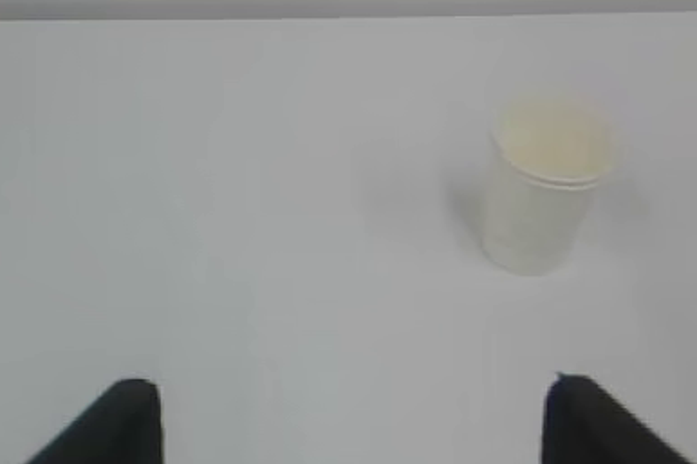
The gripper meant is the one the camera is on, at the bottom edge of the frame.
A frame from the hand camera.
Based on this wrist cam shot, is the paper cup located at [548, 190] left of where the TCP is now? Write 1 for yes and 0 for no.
0

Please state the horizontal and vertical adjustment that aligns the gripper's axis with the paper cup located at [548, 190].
right 11.0 cm, down 9.0 cm

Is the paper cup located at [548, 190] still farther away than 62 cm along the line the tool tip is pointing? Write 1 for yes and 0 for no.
0

